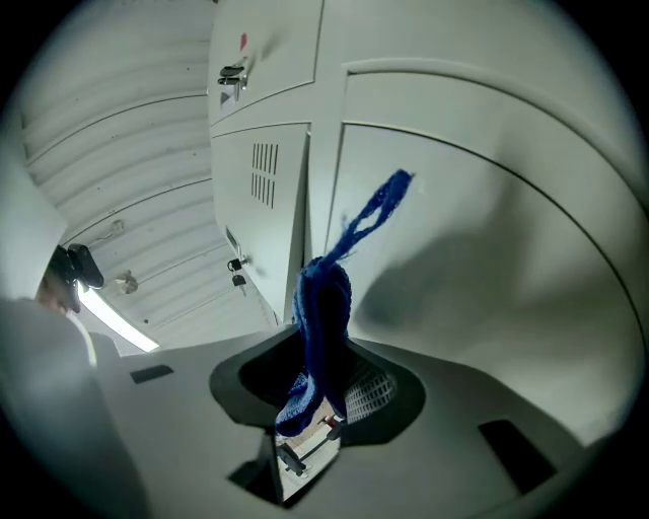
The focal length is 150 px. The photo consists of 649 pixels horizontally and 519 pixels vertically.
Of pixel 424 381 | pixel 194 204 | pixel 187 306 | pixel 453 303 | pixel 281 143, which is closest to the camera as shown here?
pixel 424 381

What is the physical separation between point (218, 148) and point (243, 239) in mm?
228

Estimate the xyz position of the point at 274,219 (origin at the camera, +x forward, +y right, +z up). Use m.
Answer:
(0.163, -0.055, 0.040)

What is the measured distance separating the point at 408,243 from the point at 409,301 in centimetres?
4.1

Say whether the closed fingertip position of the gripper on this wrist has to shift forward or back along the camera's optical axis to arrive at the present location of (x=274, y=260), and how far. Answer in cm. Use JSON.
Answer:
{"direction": "forward", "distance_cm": 8.5}

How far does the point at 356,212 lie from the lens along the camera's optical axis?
0.097 metres

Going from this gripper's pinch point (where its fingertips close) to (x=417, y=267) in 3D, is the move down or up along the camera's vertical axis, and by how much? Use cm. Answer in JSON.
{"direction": "up", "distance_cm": 4.6}

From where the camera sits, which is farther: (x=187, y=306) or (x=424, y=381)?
(x=187, y=306)

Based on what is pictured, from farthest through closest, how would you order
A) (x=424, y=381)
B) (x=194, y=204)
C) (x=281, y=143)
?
(x=194, y=204)
(x=281, y=143)
(x=424, y=381)

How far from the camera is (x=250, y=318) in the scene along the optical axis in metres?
2.500

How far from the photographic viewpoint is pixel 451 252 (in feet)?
0.206

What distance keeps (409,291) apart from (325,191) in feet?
0.302

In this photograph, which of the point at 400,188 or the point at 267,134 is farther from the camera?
the point at 267,134

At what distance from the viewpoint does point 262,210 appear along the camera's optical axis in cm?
17.8

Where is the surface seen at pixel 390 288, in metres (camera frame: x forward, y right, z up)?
(0.101, 0.047, -0.023)

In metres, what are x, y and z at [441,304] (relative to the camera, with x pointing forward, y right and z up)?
(0.076, 0.070, -0.029)

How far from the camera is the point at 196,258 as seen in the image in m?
1.309

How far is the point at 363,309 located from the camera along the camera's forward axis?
13.2 centimetres

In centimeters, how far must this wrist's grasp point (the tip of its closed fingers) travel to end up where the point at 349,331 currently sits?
8.0

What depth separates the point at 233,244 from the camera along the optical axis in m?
0.321

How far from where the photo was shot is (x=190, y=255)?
124.4 centimetres

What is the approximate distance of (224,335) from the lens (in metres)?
2.176

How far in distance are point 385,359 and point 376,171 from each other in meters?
0.097

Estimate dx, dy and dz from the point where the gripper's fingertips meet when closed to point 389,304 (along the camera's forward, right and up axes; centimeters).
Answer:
(0.0, 5.6, 1.6)

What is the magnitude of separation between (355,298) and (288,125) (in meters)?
0.162

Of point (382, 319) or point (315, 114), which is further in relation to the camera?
point (382, 319)
